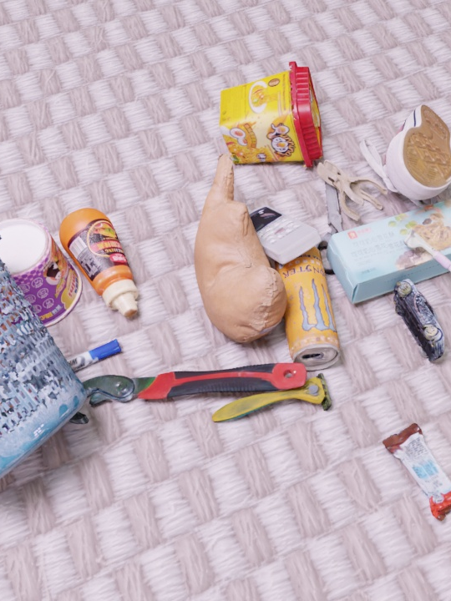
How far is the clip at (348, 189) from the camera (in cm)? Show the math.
Opposite edges: (316, 165), (386, 193)
Physical span parallel to the image plane ≈ 9.9 cm
Span in pixels = sqrt((386 - 316)^2 + (193 - 165)^2) = 75 px
Focal length ≈ 770 px
Depth = focal length * physical span / span in pixels = 770 * 9.9 / 75 = 101.6 cm
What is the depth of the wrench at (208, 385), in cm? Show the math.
Opposite edges: (85, 391), (307, 374)
Physical span parallel to the image plane ≈ 24.7 cm
Span in pixels = sqrt((307 - 85)^2 + (391 - 374)^2) = 223 px
Depth = focal length * physical span / span in pixels = 770 * 24.7 / 223 = 85.3 cm
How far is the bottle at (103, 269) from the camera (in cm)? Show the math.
Opposite edges: (68, 215), (138, 313)
Physical span parallel to the image plane ≈ 14.6 cm
Span in pixels = sqrt((138 - 68)^2 + (313 - 215)^2) = 120 px
Depth = focal length * physical span / span in pixels = 770 * 14.6 / 120 = 93.7 cm
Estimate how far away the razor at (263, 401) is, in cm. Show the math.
Opposite edges: (214, 421), (327, 386)
Physical span parallel to the image plane ≈ 13.2 cm
Span in pixels = sqrt((327 - 214)^2 + (421 - 386)^2) = 118 px
Depth = focal length * physical span / span in pixels = 770 * 13.2 / 118 = 86.1 cm
